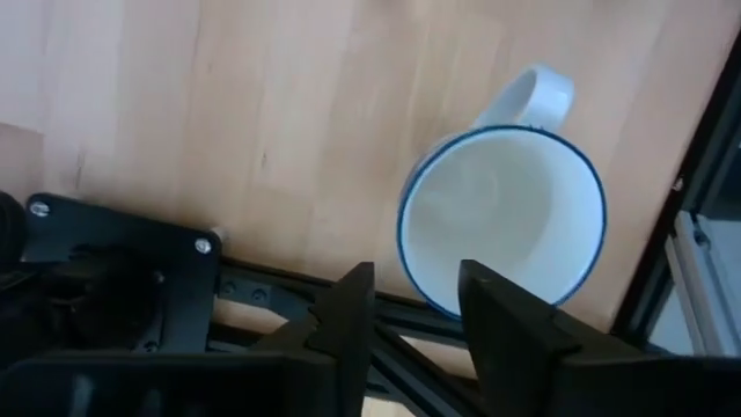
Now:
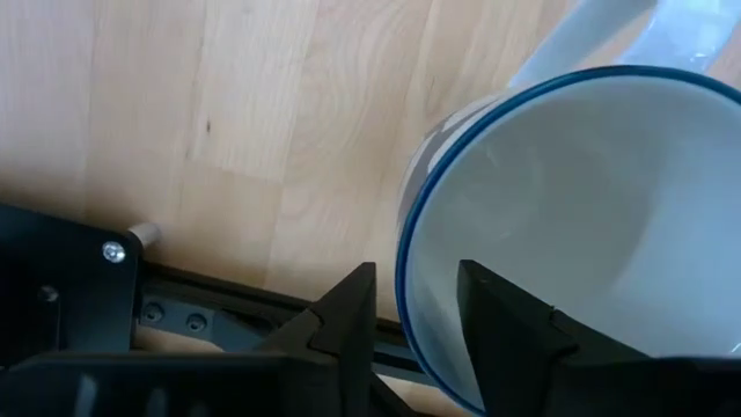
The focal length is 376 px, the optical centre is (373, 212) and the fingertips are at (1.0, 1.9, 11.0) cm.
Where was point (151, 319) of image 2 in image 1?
[227, 293]
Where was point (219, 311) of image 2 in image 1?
[275, 286]
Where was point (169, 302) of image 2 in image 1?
[240, 281]
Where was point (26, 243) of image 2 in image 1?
[143, 241]
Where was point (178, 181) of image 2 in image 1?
[244, 196]
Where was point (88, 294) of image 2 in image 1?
[184, 277]
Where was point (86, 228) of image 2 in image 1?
[184, 229]
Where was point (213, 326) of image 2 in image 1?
[270, 297]
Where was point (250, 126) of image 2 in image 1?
[293, 158]
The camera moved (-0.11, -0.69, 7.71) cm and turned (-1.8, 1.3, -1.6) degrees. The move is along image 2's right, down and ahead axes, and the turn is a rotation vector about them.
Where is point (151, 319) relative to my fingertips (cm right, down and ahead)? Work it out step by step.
Match in image 1: (227, 293)
Lens distortion: small
Corrected for the turn = (227, 293) rotated by (1.8, -1.3, 1.6) degrees = (216, 277)
Shift in x = 216 - 151 = 65 px
Pixels from centre = 216 - 373 = -157 px
Depth = (focal length * move right - pixels from centre * move ahead) / shift = (376 * (-0.11) - (-157) * 7.71) / 65 = (-41.36 - (-1210.47)) / 65 = 1169.11 / 65 = 18.0 cm
Right of the camera: about -10.8 cm
Down from the camera: about 5.2 cm
From the fingertips = (right, down, depth) - fingertips = (-10.8, 5.2, 18.0) - (1.0, 1.9, 11.0) = (-11.8, 3.3, 7.0) cm
Would the fingertips close on that exact spot? no
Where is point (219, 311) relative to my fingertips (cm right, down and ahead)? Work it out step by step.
Match in image 1: (275, 286)
Lens distortion: small
Corrected for the turn = (275, 286) rotated by (1.8, -1.3, 1.6) degrees = (265, 271)
Shift in x = 265 - 219 = 46 px
Pixels from centre = 265 - 373 = -108 px
Depth = (focal length * move right - pixels from centre * move ahead) / shift = (376 * (-0.11) - (-108) * 7.71) / 46 = (-41.36 - (-832.68)) / 46 = 791.32 / 46 = 17.2 cm
Right of the camera = (x - centre x) * depth / focal length = (219 - 373) * 17.2 / 376 = -7.0 cm
Down from the camera = (y - centre y) * depth / focal length = (311 - 212) * 17.2 / 376 = 4.5 cm
From the fingertips = (right, down, depth) - fingertips = (-7.0, 4.5, 17.2) - (1.0, 1.9, 11.0) = (-8.0, 2.6, 6.2) cm
Would the fingertips close on that exact spot? no
